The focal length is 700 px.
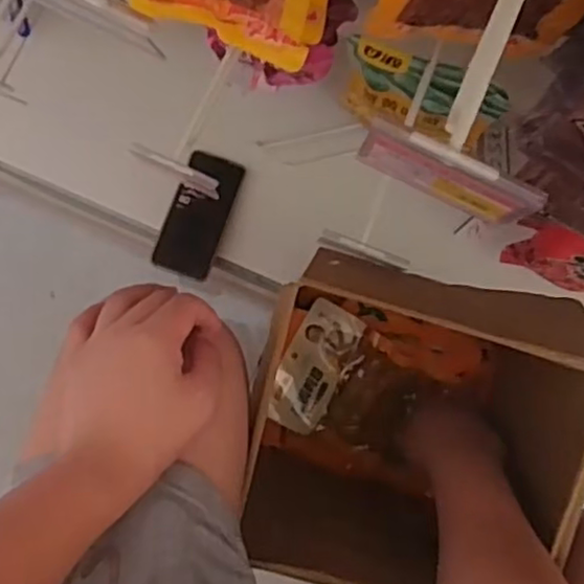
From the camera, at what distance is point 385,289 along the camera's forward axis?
598 mm

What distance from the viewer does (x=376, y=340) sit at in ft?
2.73

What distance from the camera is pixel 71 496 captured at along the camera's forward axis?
40.6cm

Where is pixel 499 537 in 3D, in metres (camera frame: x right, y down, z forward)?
(0.149, 0.174, 0.509)

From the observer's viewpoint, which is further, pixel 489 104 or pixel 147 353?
pixel 489 104

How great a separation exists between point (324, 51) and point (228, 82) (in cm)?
23.4

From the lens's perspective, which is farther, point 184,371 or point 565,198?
point 565,198

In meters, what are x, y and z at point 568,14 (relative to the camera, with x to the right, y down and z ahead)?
(0.195, -0.196, 0.471)

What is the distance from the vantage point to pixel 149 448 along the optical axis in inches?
17.20

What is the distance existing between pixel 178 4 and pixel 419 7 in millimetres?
197

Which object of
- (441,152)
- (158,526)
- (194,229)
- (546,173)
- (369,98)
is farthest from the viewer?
(194,229)

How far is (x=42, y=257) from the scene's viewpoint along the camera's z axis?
3.472 feet

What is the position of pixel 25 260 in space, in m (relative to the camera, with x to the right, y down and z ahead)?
(-0.400, -0.051, 1.057)

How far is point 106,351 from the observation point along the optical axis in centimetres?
46.7

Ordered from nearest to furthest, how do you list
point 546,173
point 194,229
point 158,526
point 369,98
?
point 158,526
point 546,173
point 369,98
point 194,229

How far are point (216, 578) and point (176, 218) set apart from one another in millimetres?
529

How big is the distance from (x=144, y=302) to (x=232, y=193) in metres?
0.45

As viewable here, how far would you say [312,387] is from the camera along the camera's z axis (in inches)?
33.14

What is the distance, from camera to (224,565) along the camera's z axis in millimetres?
495

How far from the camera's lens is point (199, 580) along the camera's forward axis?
1.524 feet

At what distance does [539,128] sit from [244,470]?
351 mm

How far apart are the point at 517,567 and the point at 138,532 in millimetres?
255

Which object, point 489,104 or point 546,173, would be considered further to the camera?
point 489,104
